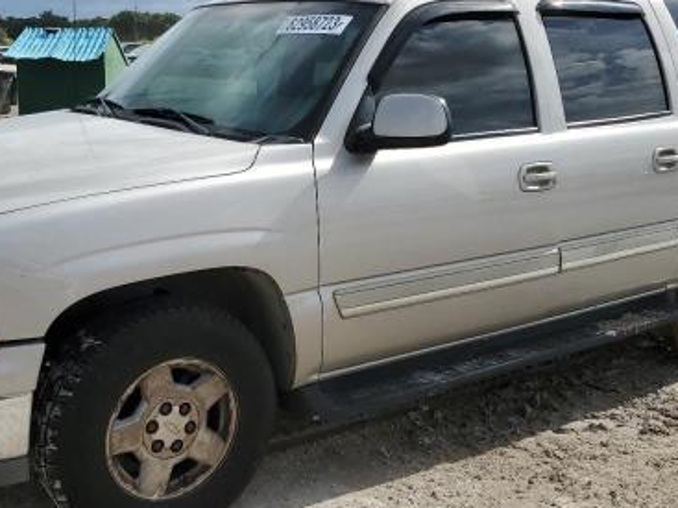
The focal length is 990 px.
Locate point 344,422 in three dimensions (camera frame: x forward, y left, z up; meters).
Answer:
(3.56, -0.02, -0.60)

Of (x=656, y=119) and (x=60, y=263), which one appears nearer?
(x=60, y=263)

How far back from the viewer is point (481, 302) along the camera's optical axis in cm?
397

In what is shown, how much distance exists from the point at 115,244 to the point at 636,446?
2.59 meters

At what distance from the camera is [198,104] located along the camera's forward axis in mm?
3813

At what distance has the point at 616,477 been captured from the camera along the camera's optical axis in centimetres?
405

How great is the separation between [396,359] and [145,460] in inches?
42.6

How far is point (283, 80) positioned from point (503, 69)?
3.12 ft

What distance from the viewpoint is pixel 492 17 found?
161 inches

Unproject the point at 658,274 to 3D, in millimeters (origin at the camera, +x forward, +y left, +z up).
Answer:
(4764, -1510, -96)

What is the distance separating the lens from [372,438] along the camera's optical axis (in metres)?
4.27

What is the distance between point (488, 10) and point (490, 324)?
4.18 ft

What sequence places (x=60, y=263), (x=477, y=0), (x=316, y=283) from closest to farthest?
1. (x=60, y=263)
2. (x=316, y=283)
3. (x=477, y=0)

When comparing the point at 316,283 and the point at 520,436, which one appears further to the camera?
the point at 520,436

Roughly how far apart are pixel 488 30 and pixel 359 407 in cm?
162

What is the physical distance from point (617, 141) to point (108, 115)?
2.18 metres

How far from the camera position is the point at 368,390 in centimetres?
367

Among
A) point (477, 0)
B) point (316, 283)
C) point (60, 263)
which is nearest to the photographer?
point (60, 263)

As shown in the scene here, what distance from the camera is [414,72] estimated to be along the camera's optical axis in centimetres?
377

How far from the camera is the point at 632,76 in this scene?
4.61 metres

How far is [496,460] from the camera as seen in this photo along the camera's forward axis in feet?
13.6

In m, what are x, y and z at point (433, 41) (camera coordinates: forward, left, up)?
(3.86, -0.36, 0.82)

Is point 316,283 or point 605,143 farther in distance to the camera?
point 605,143
